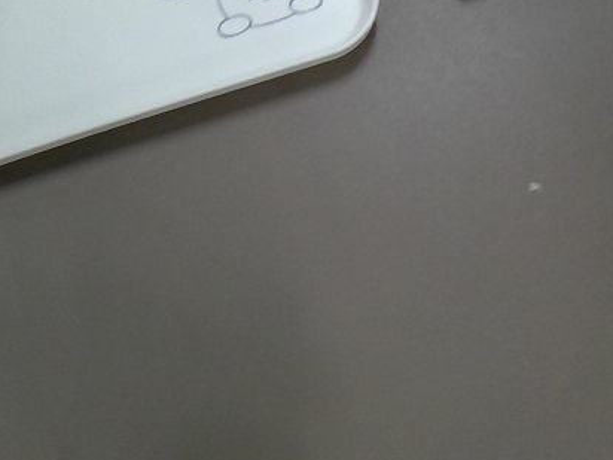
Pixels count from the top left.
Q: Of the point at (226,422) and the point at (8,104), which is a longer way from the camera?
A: the point at (8,104)
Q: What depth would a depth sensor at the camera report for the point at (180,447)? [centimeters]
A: approx. 33.1 cm
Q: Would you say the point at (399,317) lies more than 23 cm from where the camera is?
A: yes
